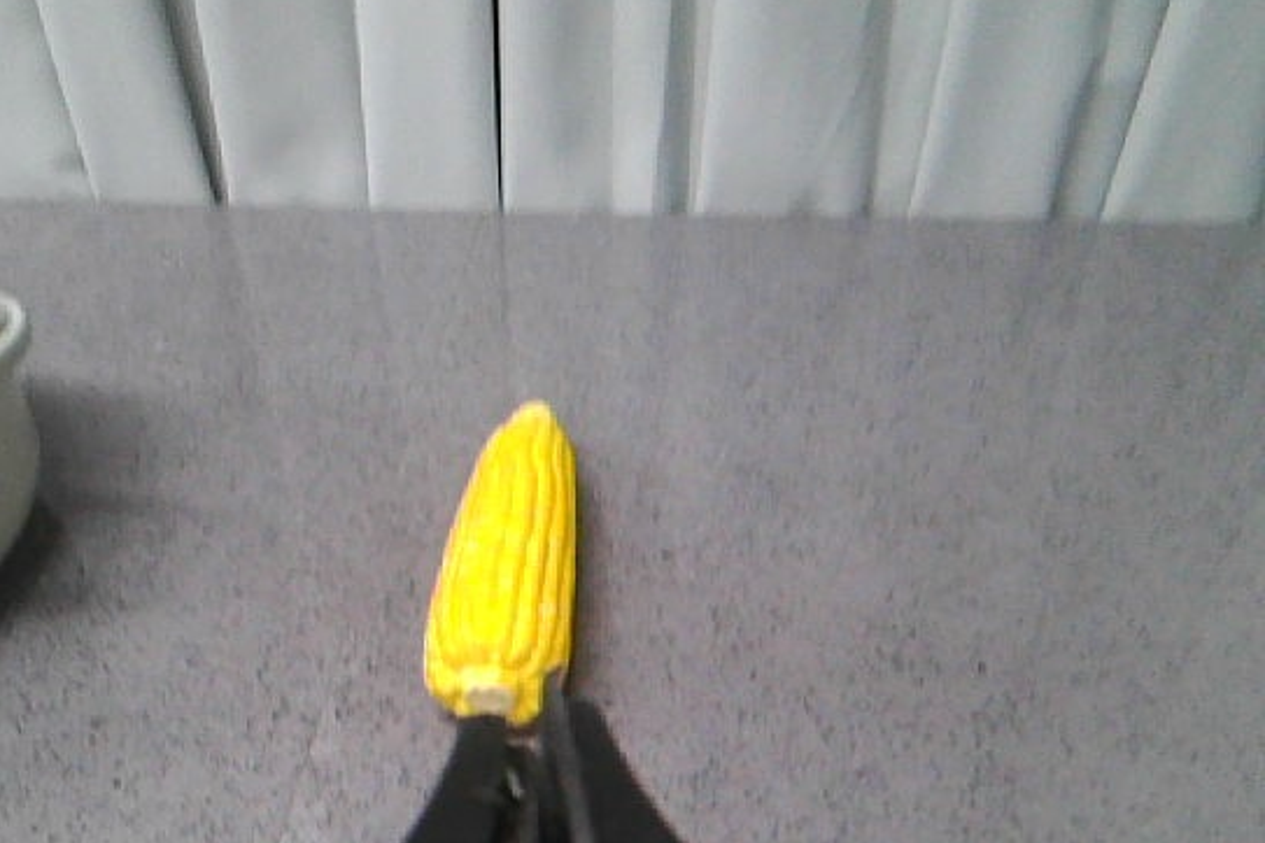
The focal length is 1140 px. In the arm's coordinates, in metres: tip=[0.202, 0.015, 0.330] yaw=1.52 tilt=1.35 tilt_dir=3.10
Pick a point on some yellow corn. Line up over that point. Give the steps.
Yellow corn: at (506, 581)
Where the gripper would land: below the image
Offset right in the image ≈ -0.017 m
Offset up in the image ≈ 0.237 m
Image right, in the arm's axes = (cos(yaw), sin(yaw)) = (cos(1.52), sin(1.52)) = (0.051, 0.999)
Image up, in the arm's axes = (-sin(yaw), cos(yaw)) = (-0.999, 0.051)
Move = offset right × image right + offset up × image up = -0.017 × (0.051, 0.999) + 0.237 × (-0.999, 0.051) = (-0.238, -0.005) m
New position = tip + move = (0.202, 0.015) + (-0.238, -0.005) = (-0.036, 0.010) m
Distance to move = √((-0.238)² + (-0.005)²) = 0.238 m
Lined up before moving (within 0.02 m)? 0.238 ≥ 0.02, so no
